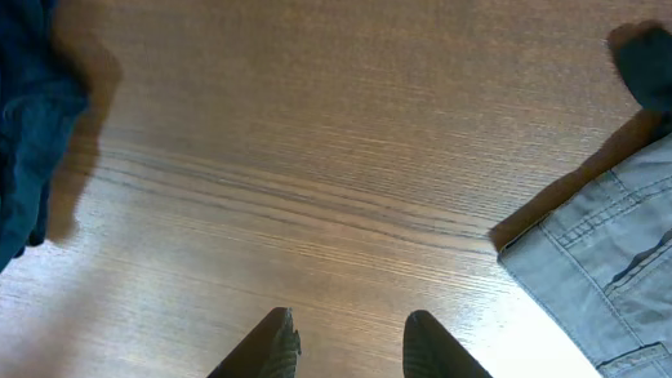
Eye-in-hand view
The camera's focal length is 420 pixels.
The planar move that aligns the end effector with the dark blue garment at pixel (12, 94) is 9.6 inches to the left and 0.0 inches up.
Counting only the direction the gripper points, the dark blue garment at pixel (12, 94) is ahead of the jaw tips by 8.8 inches.
